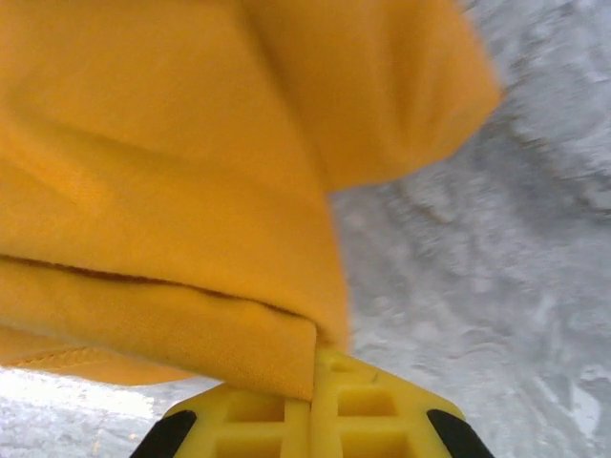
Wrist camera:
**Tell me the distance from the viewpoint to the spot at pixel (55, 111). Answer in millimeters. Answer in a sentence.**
The spot at pixel (55, 111) sits 109 millimeters from the camera.

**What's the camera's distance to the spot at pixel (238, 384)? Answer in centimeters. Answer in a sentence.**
From the viewpoint of this photo, the spot at pixel (238, 384) is 7.2 centimeters away.

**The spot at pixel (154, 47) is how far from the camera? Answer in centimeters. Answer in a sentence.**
The z-distance from the camera to the spot at pixel (154, 47) is 11.9 centimeters.

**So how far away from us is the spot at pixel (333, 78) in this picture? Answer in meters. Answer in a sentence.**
The range from the camera to the spot at pixel (333, 78) is 0.128 meters.

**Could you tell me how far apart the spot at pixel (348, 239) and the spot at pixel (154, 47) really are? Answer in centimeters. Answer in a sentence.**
A string stretched from the spot at pixel (348, 239) to the spot at pixel (154, 47) would measure 9.7 centimeters.

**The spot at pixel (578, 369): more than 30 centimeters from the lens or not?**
No

